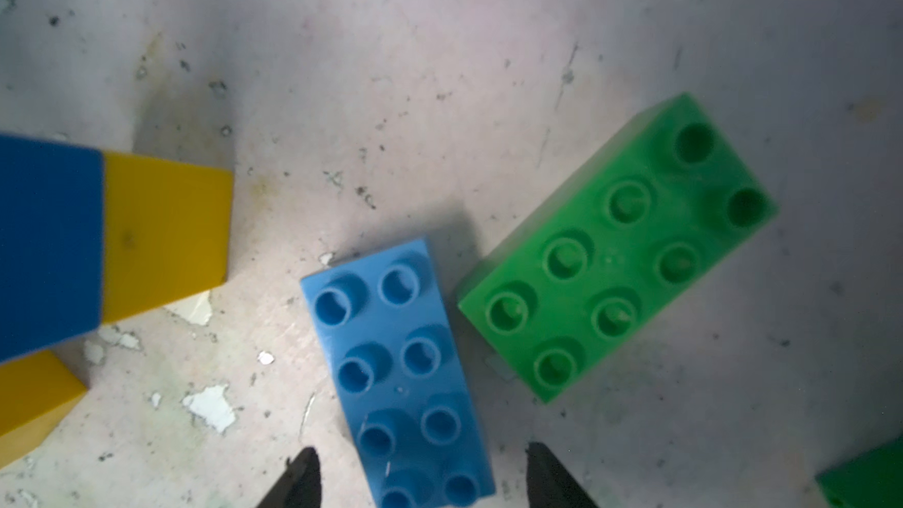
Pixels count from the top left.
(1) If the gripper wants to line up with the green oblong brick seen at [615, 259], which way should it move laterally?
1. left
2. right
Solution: 2
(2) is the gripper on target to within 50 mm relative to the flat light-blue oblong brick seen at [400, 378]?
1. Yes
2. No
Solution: 1
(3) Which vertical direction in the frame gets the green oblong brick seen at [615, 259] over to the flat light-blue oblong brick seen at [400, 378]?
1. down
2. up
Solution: 1
